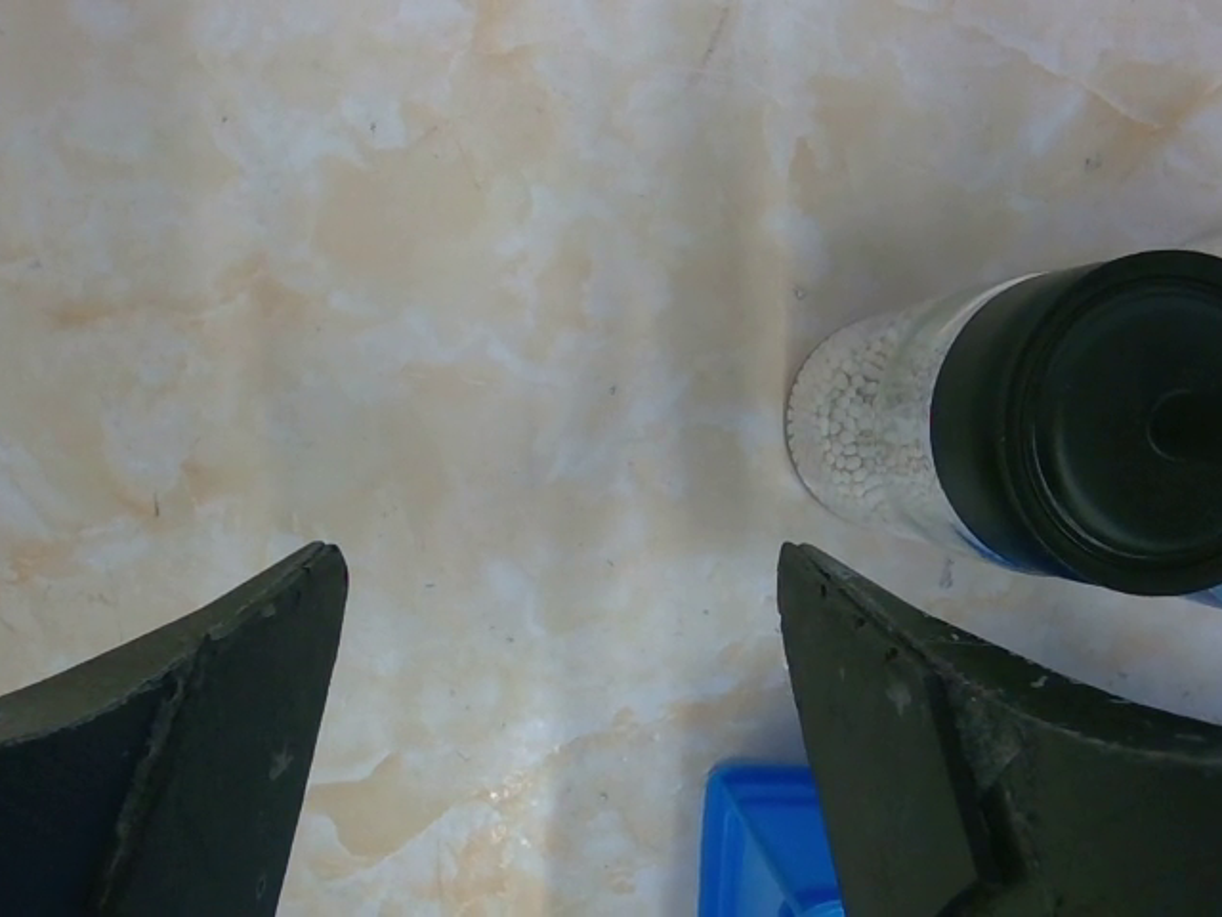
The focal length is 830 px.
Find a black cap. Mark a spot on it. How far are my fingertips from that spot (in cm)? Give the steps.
Where the fingertips would meet: pixel (557, 566), depth ≈ 14.9 cm
Black cap: pixel (1119, 333), depth ≈ 14.2 cm
Ahead = object depth - fingertip depth = 14.2 - 14.9 = -0.7 cm
Right of the fingertips ≈ 9.7 cm
Down from the fingertips ≈ -4.1 cm
Distance = √(ahead² + right² + down²) = √((-0.7)² + 9.7² + (-4.1)²) = 10.6 cm
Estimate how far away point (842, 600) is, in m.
0.117
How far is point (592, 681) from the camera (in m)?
0.250
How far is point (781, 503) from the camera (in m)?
0.251
